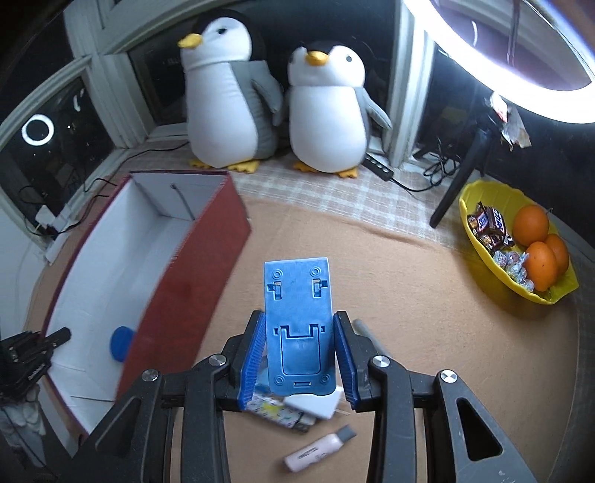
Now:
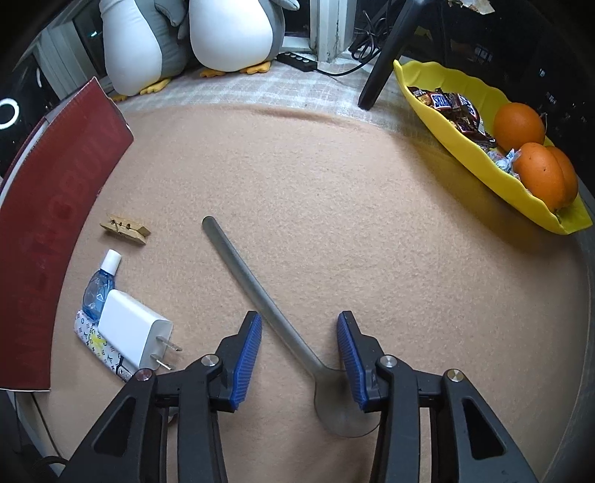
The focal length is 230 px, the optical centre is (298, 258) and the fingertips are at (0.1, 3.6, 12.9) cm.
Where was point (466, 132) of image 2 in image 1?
[496, 245]
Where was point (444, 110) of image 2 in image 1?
[484, 229]
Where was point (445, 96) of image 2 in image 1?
[485, 213]
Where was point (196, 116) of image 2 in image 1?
[314, 222]
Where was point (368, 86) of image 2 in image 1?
[439, 211]
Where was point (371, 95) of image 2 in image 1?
[440, 217]
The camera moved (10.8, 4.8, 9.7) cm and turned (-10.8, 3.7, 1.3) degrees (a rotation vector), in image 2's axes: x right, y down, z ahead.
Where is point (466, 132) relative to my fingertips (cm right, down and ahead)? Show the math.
In image 1: (496, 245)
Lens distortion: too large to triangulate
Depth by eye ≈ 14.8 cm
Right of the camera ≈ 15.7 cm
Down from the camera ≈ -11.8 cm
Offset = (right, down, depth) − fingertips = (15.7, -11.8, 14.8) − (0.1, 3.6, 12.9) = (15.6, -15.4, 1.9) cm
Between the fingers? no
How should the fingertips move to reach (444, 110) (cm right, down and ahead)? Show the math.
In image 1: (484, 229)
Lens distortion: too large to triangulate
Depth by eye ≈ 15.2 cm
Right of the camera ≈ 13.9 cm
Down from the camera ≈ -14.1 cm
Offset = (right, down, depth) − fingertips = (13.9, -14.1, 15.2) − (0.1, 3.6, 12.9) = (13.8, -17.7, 2.3) cm
Between the fingers? no
